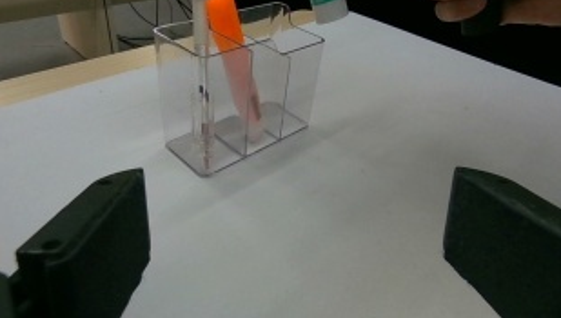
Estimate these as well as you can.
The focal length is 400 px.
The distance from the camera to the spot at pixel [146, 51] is 21.0 in.
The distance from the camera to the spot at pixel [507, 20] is 10.6 in.
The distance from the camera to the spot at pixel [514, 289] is 3.2 in.
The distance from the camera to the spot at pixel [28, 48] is 78.2 in.
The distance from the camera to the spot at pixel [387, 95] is 17.9 in.
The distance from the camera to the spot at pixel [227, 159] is 12.4 in.
